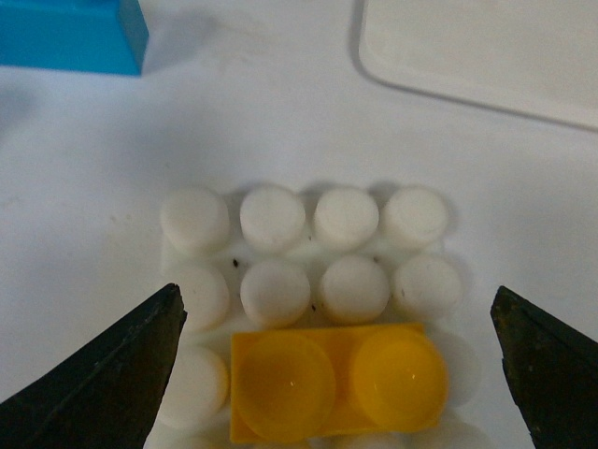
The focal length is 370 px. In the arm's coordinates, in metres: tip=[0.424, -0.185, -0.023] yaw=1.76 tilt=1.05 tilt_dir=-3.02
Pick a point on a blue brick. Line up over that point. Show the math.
Blue brick: at (70, 36)
Spot straight below the gripper: (307, 339)
Gap right in the picture ≈ -0.116 m
Gap up in the picture ≈ 0.128 m
Picture right, in the arm's axes = (cos(yaw), sin(yaw)) = (cos(1.76), sin(1.76)) = (-0.188, 0.982)
Picture up, in the arm's axes = (-sin(yaw), cos(yaw)) = (-0.982, -0.188)
Move = gap right × picture right + gap up × picture up = -0.116 × (-0.188, 0.982) + 0.128 × (-0.982, -0.188) = (-0.104, -0.138) m
New position = tip + move = (0.424, -0.185) + (-0.104, -0.138) = (0.320, -0.323) m
Distance to move = √((-0.104)² + (-0.138)²) = 0.173 m
Lined up to begin with (within 0.02 m)? 0.173 ≥ 0.02, so no
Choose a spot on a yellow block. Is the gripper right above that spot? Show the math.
Yellow block: at (332, 379)
Spot straight below the gripper: (307, 339)
Gap right in the picture ≈ 0.000 m
Gap up in the picture ≈ -0.020 m
Picture right, in the arm's axes = (cos(yaw), sin(yaw)) = (cos(1.76), sin(1.76)) = (-0.188, 0.982)
Picture up, in the arm's axes = (-sin(yaw), cos(yaw)) = (-0.982, -0.188)
Move = gap right × picture right + gap up × picture up = 0.000 × (-0.188, 0.982) + (-0.020) × (-0.982, -0.188) = (0.020, 0.004) m
New position = tip + move = (0.424, -0.185) + (0.020, 0.004) = (0.444, -0.181) m
Distance to move = √(0.020² + 0.004²) = 0.02040 m
Lined up (within 0.02 m)? 0.02040 ≥ 0.02, so no
